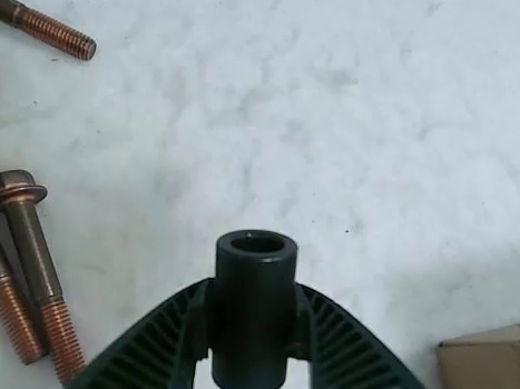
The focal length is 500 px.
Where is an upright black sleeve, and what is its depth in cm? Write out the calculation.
Location: (254, 325)
Edge pixels: (207, 313), (297, 313)
Span in the image = 297 - 207 = 90 px
True span ≈ 2.3 cm
Distance = focal length * true span / span in the image = 500 * 2.3 / 90 = 12.8 cm
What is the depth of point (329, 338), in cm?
10.9
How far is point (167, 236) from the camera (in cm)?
19.1
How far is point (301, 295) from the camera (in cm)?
12.7
